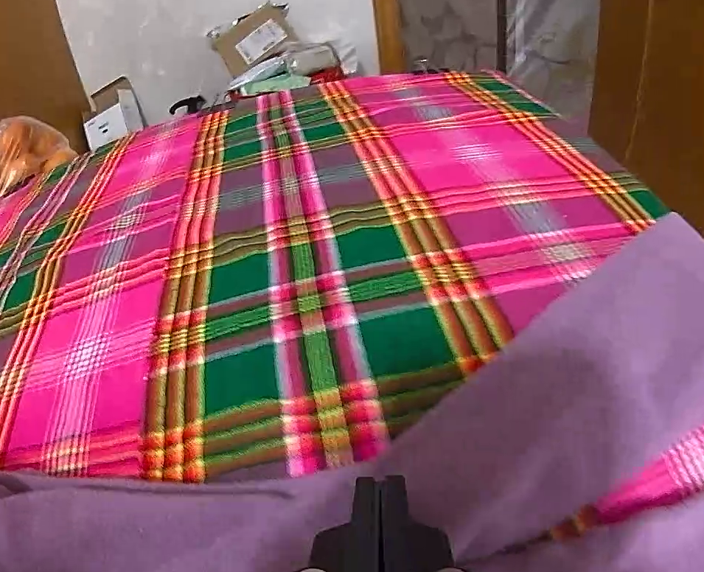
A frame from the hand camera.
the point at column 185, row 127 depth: 0.493 m
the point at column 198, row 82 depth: 1.273 m
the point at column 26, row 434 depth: 0.189 m
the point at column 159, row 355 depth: 0.215 m
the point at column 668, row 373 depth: 0.144 m
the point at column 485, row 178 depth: 0.301 m
